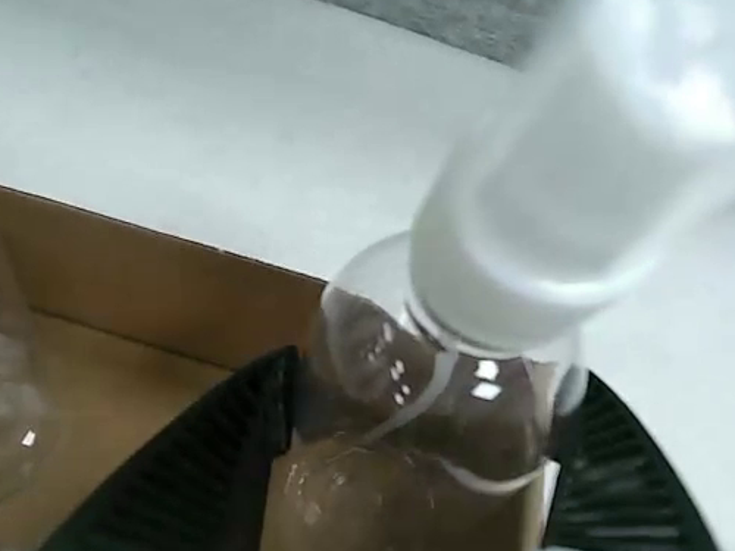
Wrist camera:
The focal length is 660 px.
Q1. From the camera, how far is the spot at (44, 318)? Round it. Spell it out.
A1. seven inches

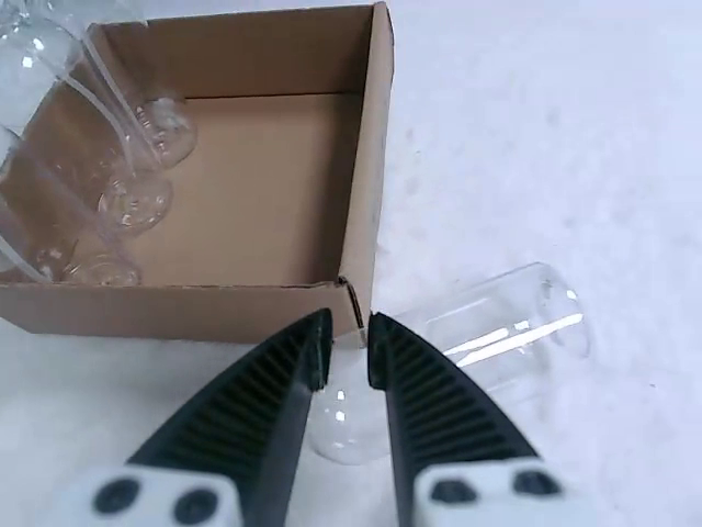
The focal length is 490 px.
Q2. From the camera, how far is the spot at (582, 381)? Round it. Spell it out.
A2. seven inches

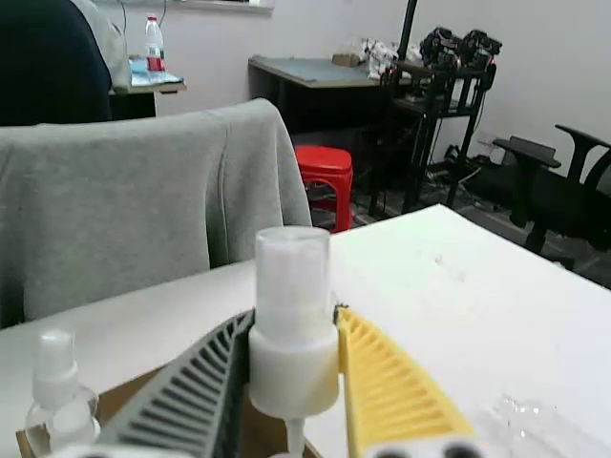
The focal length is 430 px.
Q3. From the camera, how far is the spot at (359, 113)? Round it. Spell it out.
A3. one hundred inches

